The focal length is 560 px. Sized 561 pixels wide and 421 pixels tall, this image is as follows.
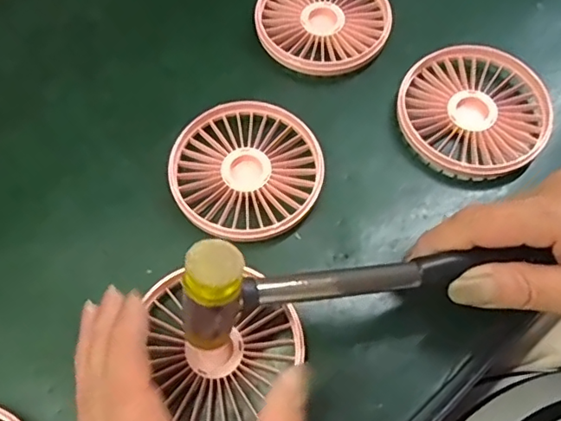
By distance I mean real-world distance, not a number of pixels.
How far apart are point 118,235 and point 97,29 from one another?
156 millimetres

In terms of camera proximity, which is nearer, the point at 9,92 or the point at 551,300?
the point at 551,300

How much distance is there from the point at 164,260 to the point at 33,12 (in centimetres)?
21.6

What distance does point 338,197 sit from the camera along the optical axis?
0.333 metres

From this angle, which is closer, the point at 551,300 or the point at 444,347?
the point at 551,300

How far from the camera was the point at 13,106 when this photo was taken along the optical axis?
0.359 m

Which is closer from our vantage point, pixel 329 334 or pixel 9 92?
pixel 329 334

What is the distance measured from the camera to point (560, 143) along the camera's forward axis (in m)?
0.350

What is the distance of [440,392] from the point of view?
289 millimetres

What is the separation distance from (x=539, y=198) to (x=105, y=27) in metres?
0.297

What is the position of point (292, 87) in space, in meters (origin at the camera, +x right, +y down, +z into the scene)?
(0.008, -0.080, 0.366)

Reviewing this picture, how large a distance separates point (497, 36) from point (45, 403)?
353mm

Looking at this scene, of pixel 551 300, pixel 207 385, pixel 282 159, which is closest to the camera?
pixel 551 300

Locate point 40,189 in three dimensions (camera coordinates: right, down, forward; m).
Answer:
(-0.146, -0.013, 0.334)

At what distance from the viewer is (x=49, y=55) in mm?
373

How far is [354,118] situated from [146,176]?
0.441ft

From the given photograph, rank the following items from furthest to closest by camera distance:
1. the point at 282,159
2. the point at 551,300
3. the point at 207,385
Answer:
the point at 282,159 > the point at 207,385 > the point at 551,300

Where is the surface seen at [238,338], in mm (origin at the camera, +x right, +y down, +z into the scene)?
(-22, 66, 287)

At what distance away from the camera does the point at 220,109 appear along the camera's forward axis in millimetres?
345

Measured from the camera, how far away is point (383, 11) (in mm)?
379

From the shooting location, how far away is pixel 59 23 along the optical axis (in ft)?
1.267

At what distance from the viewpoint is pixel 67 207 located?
0.330 meters

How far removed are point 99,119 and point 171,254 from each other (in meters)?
0.106
